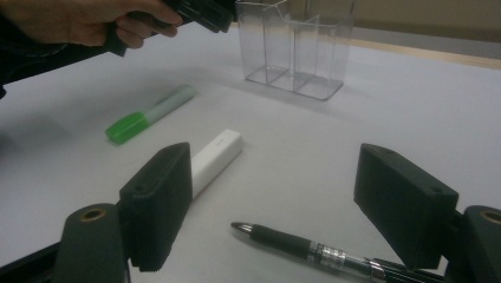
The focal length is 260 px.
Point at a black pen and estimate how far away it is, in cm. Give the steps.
Location: (379, 270)
Opposite edges: (332, 268), (337, 250)
Span in the image = sqrt((337 - 332)^2 + (268 - 250)^2) = 19 px
Real span: about 1.1 cm
Distance = focal length * real span / span in the image = 260 * 1.1 / 19 = 15.1 cm
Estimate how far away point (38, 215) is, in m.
0.207
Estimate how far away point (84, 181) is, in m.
0.233
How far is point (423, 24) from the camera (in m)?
1.410
